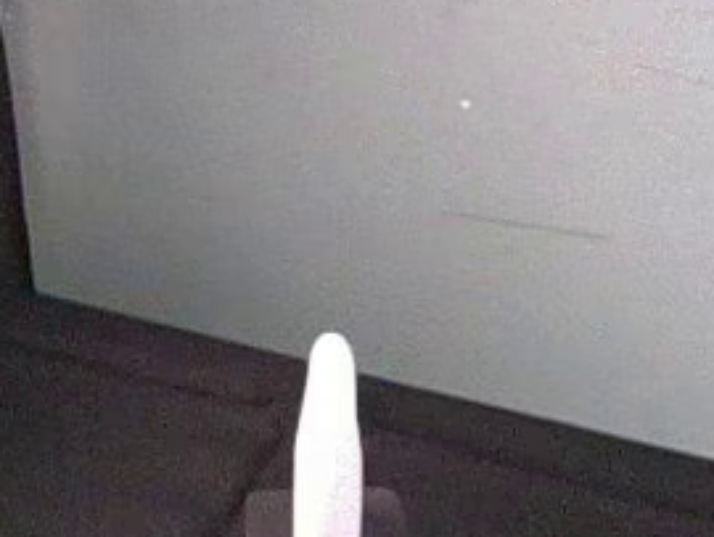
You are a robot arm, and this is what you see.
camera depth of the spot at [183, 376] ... 20.7 inches
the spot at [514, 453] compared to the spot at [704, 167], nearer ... The spot at [514, 453]
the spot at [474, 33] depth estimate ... 29.6 inches
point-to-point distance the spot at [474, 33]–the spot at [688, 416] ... 13.3 inches
